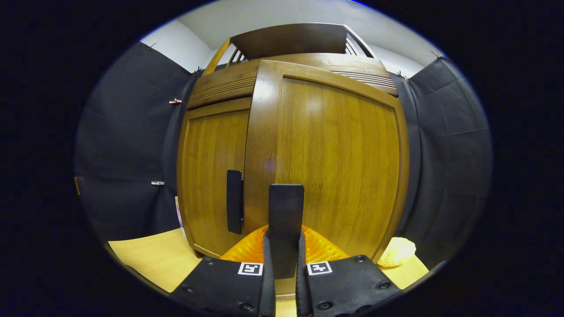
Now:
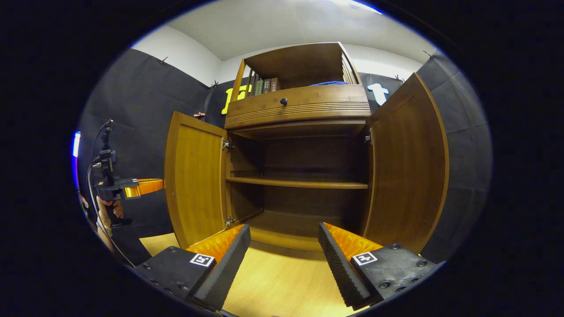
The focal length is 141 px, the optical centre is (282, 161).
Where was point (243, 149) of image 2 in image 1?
hidden
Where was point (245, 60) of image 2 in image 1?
[231, 39]
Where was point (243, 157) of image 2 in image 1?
hidden
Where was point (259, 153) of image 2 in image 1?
hidden
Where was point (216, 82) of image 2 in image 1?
[199, 68]
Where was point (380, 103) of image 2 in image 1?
hidden
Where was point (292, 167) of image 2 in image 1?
hidden
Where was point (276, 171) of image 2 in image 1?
hidden
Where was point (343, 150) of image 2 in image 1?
hidden
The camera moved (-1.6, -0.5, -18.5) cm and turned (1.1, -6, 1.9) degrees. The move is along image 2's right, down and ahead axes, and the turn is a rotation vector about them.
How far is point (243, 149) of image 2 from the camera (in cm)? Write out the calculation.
Same point in image 1: hidden, so can't triangulate
Depth by eye ≈ 67.3 cm
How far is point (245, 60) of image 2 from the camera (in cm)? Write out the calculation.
Same point in image 1: (231, 39)
Lens distortion: too large to triangulate
Depth by eye ≈ 65.3 cm
